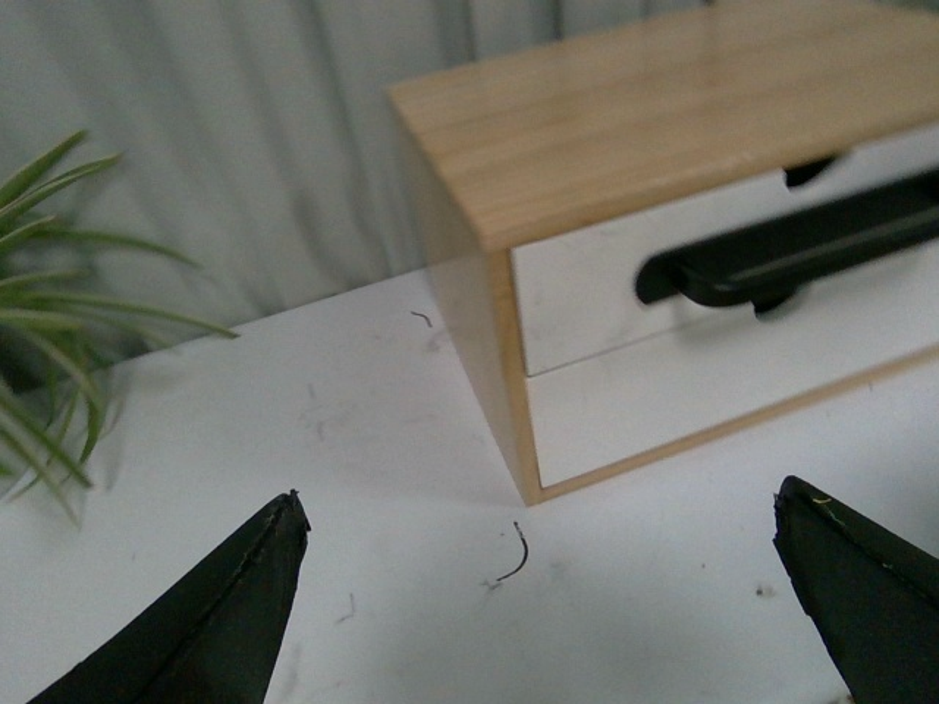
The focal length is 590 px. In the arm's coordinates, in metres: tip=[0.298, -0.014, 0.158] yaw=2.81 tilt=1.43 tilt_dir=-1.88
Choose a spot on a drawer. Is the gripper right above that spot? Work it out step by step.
Drawer: pixel (581, 311)
Where the gripper would land: below the picture
Error right in the picture: about 0.037 m
Error up in the picture: about 0.176 m
Picture right, in the arm's axes = (cos(yaw), sin(yaw)) = (cos(2.81), sin(2.81)) = (-0.946, 0.326)
Picture up, in the arm's axes = (-sin(yaw), cos(yaw)) = (-0.326, -0.946)
Move = error right * picture right + error up * picture up = 0.037 * (-0.946, 0.326) + 0.176 * (-0.326, -0.946) = (-0.092, -0.154) m
Goal = tip + move = (0.298, -0.014) + (-0.092, -0.154) = (0.206, -0.168) m
Length of the move = sqrt((-0.092)^2 + (-0.154)^2) = 0.179 m
Lined up (within 0.02 m)? 0.179 >= 0.02, so no
